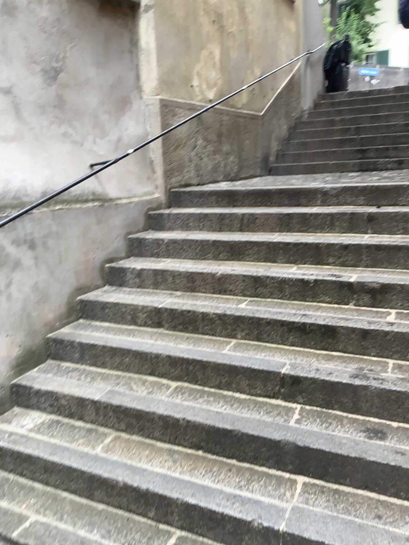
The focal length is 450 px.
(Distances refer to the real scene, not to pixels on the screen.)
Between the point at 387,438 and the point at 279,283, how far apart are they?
119cm

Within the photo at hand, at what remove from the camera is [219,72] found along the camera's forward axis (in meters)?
4.86

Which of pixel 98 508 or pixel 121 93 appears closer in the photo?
pixel 98 508

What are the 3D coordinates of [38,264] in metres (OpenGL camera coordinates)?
(-1.02, 0.02, -2.82)

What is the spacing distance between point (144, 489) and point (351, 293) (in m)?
1.53

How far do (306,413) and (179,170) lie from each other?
2.73 metres

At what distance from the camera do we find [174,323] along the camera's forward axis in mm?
2832

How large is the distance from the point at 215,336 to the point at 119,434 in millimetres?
750

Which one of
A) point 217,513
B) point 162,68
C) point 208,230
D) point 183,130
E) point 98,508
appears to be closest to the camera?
point 217,513

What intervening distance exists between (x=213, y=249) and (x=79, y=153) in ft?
3.84

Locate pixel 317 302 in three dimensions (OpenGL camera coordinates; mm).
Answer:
(662, -208, -2646)

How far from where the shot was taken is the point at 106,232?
11.1 feet

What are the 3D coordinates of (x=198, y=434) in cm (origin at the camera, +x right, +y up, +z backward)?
(-3, -78, -211)

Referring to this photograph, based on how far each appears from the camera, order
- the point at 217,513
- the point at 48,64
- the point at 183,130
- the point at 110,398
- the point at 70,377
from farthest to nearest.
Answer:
the point at 183,130, the point at 48,64, the point at 70,377, the point at 110,398, the point at 217,513

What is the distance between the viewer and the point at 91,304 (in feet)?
9.94

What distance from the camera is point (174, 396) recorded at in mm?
2334

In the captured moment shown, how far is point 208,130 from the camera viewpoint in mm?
4590

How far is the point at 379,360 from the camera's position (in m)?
2.18

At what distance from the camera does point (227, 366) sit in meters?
2.34

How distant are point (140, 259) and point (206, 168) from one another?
68.3 inches

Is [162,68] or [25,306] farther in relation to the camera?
[162,68]

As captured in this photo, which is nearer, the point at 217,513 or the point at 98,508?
the point at 217,513

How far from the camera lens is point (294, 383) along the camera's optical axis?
2.21m
